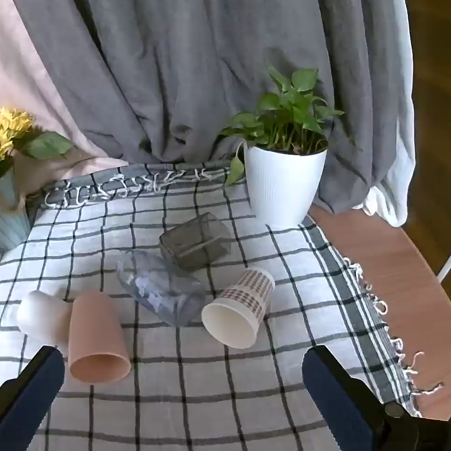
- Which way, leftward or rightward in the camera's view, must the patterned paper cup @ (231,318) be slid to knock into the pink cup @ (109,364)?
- Leftward.
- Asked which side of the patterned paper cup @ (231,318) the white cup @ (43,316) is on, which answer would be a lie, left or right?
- Right.
